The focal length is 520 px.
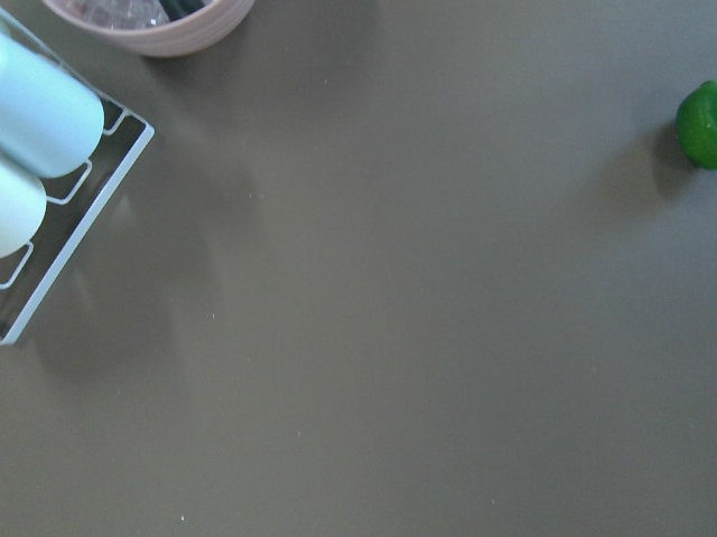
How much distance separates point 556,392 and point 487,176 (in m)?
0.19

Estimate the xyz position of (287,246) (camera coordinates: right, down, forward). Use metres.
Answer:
(-0.063, -0.022, 0.457)

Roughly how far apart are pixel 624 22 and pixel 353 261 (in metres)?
0.33

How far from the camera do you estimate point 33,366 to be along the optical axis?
1.490ft

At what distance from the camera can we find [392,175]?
46.0 centimetres

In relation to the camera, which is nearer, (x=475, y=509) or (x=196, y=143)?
(x=475, y=509)

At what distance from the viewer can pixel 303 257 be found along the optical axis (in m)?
0.46

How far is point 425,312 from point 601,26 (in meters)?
0.30

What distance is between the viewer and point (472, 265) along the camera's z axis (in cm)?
44.8

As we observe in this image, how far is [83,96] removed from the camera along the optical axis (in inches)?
14.45

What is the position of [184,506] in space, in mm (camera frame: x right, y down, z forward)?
(-146, 196, 434)

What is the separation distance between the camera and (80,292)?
18.11 inches

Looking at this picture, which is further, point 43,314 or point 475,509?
point 43,314

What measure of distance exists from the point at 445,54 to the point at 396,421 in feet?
1.07

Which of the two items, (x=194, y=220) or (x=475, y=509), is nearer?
(x=475, y=509)

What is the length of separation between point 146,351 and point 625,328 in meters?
0.41

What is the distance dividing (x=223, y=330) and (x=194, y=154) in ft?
0.53

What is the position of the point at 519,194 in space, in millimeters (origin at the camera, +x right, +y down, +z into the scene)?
(139, -67, 453)

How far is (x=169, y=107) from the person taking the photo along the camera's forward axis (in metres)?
0.48

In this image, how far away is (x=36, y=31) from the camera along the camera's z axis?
0.49 m

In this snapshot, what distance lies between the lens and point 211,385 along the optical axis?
44.5cm
